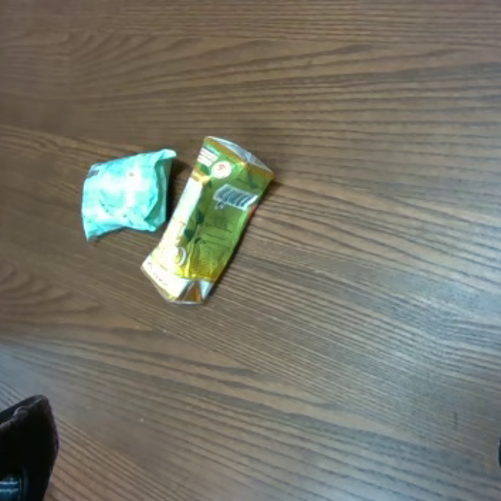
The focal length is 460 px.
the yellow-green packet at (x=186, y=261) lateral offset from the fingertips (cm)	7.3 to the left
